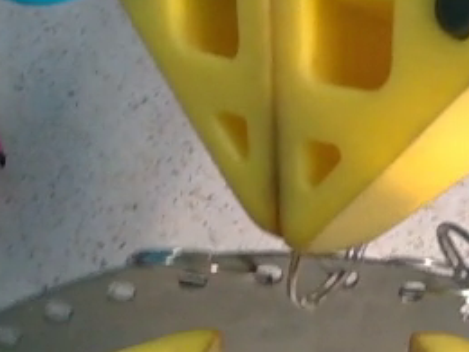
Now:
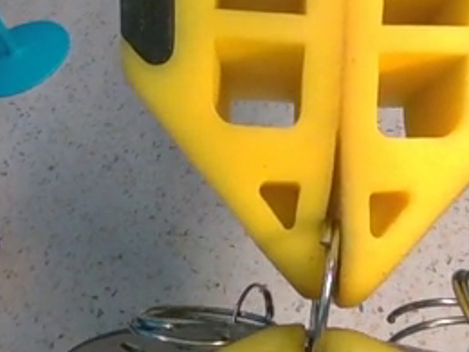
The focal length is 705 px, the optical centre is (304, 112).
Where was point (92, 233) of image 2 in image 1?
[107, 175]
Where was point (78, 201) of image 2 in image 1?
[96, 136]
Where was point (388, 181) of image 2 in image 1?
moved
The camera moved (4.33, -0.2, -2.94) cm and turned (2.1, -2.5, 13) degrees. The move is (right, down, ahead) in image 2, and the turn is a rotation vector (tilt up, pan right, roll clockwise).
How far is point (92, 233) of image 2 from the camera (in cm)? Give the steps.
Same point in image 1: (107, 175)
Lens distortion: small
With the camera's turn undone = (107, 175) rotated by (-2.1, 2.5, -13) degrees = (161, 239)
Shift in x = 161 - 92 = 69 px
Pixels from centre = 161 - 304 = -143 px
Depth = (focal length * move right - pixels from centre * move ahead) / shift = (705 * 4.33 - (-143) * (-2.94)) / 69 = (3052.65 - 420.42) / 69 = 2632.23 / 69 = 38.1 cm
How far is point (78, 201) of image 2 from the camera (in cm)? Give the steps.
Same point in image 1: (96, 136)
Lens distortion: small
With the camera's turn undone = (96, 136) rotated by (-2.1, 2.5, -13) degrees = (142, 204)
Shift in x = 142 - 78 = 64 px
Pixels from centre = 142 - 304 = -162 px
Depth = (focal length * move right - pixels from centre * move ahead) / shift = (705 * 4.33 - (-162) * (-2.94)) / 64 = (3052.65 - 476.28) / 64 = 2576.37 / 64 = 40.3 cm
